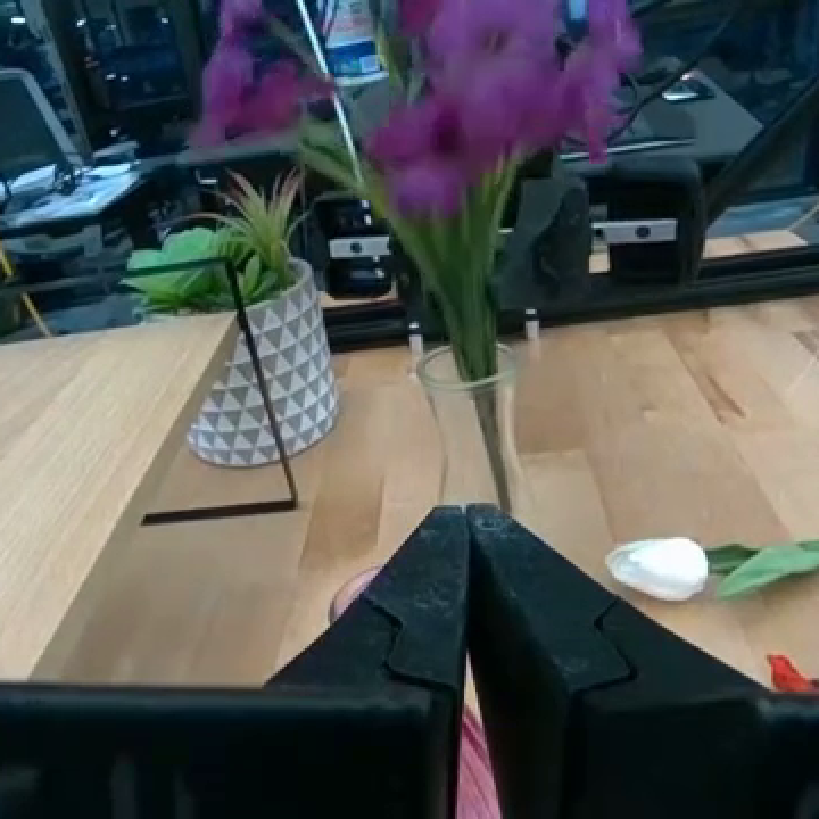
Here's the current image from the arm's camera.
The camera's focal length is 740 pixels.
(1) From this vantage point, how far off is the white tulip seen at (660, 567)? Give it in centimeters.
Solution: Looks like 36.9 centimeters.
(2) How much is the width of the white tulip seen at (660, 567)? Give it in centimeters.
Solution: Roughly 2.9 centimeters.
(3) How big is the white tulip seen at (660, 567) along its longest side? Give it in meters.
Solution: I'd guess 0.047 meters.
